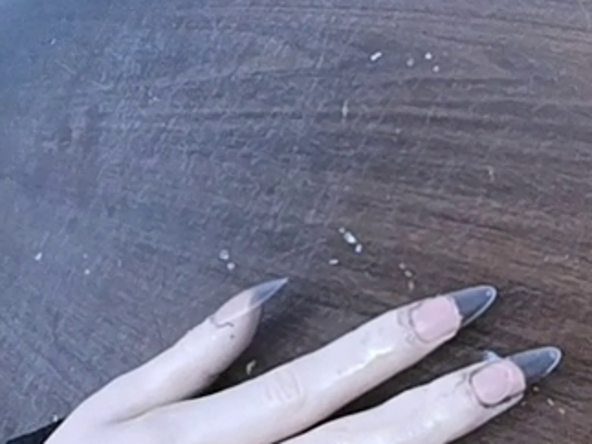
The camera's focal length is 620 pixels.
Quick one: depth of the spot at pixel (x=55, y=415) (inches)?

9 in.

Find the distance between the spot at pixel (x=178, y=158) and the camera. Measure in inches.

10 in.

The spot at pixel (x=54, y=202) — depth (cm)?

30 cm.

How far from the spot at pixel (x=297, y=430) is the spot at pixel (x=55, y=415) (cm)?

13 cm.

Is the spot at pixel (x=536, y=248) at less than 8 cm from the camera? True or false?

False.

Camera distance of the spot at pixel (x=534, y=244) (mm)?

158 mm.

